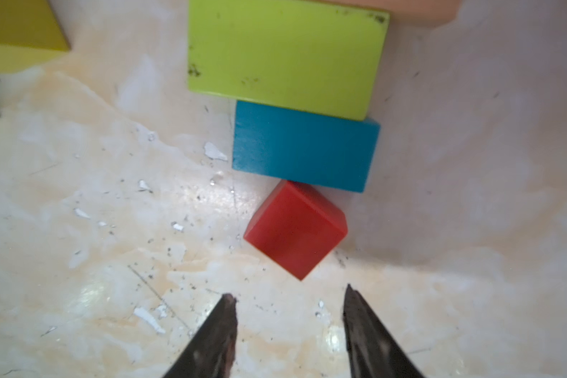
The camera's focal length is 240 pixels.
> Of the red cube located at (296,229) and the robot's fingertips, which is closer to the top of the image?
The red cube located at (296,229).
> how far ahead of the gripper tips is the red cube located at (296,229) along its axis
1.1 centimetres.
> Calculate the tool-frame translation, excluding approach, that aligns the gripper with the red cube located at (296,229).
Right: 0.2 centimetres; up: 2.7 centimetres.
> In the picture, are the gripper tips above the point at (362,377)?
Yes.
